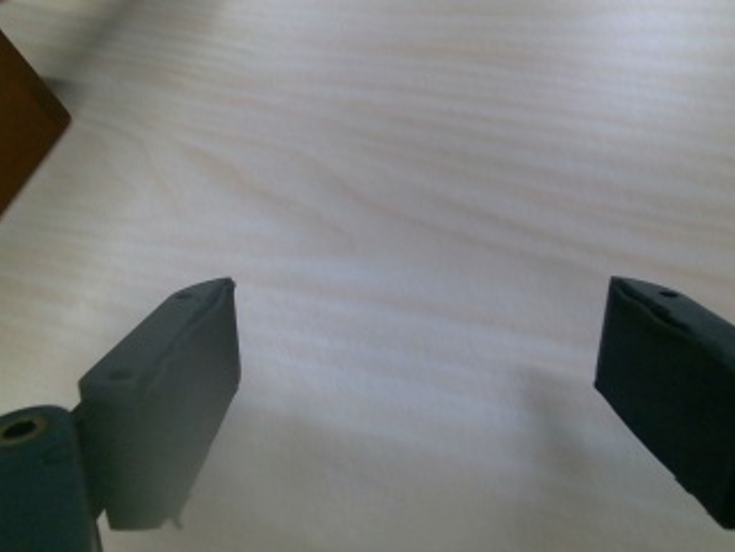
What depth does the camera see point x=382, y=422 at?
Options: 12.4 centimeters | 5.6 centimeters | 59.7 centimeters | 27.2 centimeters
12.4 centimeters

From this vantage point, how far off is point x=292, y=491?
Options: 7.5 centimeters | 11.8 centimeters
11.8 centimeters

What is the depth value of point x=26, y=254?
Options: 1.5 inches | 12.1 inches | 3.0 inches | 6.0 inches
6.0 inches

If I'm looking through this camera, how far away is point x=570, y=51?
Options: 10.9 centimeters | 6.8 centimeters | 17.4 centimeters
17.4 centimeters

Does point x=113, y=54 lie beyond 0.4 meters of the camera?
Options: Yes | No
No

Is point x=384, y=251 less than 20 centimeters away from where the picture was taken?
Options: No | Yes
Yes

